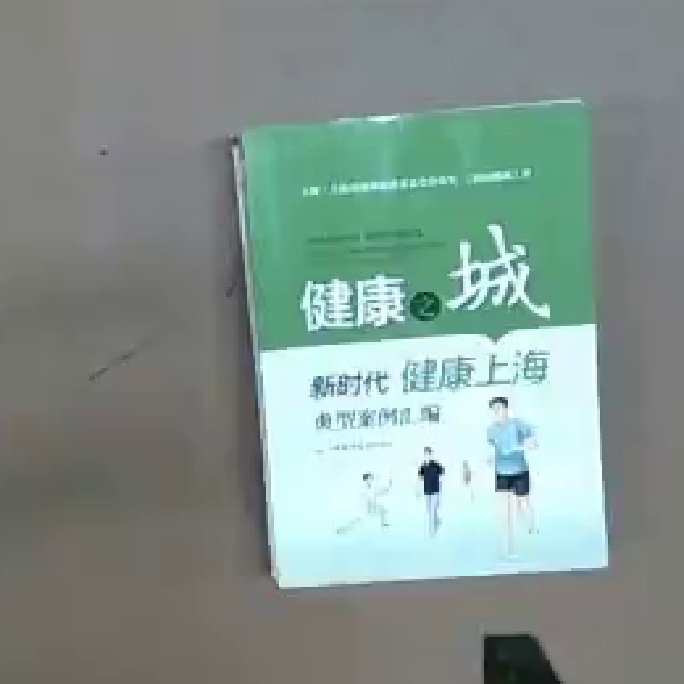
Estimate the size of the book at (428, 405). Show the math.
Real size ≈ 23.7 cm
Opposite edges: (410, 117), (440, 577)
Size in pixels = √((440 − 410)² + (577 − 117)²) = 461 px
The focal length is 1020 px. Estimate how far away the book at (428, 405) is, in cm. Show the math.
Depth = focal length × real size / size in pixels = 1020 × 23.7 / 461 = 52.4 cm
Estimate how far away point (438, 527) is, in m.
0.529
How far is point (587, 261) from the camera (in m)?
0.513
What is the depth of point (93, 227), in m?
0.554
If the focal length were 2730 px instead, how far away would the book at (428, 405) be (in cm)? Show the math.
Depth = focal length × real size / size in pixels = 2730 × 23.7 / 461 = 140.3 cm
